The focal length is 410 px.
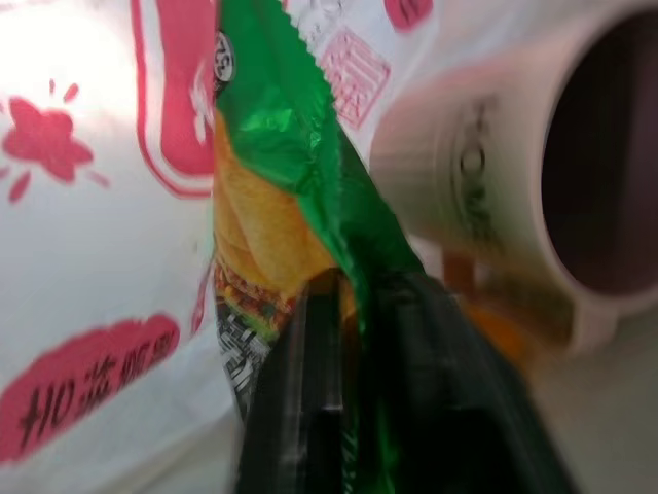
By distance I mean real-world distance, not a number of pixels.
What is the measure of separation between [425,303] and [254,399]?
0.111 ft

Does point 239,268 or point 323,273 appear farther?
point 239,268

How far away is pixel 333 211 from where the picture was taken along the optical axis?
8.8 centimetres

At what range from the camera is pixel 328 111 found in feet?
0.302

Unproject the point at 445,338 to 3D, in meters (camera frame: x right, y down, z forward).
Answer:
(0.020, 0.015, 0.067)

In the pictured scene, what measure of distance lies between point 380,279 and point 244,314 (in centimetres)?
6.0

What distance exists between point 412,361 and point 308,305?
0.022 m

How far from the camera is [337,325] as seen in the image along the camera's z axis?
72 mm

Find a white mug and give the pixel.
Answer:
[515, 196]

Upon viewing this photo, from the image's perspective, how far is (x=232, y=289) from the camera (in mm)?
123

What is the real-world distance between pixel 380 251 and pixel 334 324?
0.98 inches

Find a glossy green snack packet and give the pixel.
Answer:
(293, 217)

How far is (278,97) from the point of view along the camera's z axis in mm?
97

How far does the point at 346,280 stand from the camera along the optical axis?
8.2 centimetres

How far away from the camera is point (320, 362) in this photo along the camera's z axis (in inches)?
2.57

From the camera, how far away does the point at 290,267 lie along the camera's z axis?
0.105 metres

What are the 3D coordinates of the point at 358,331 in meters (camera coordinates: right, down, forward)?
(0.007, 0.016, 0.077)
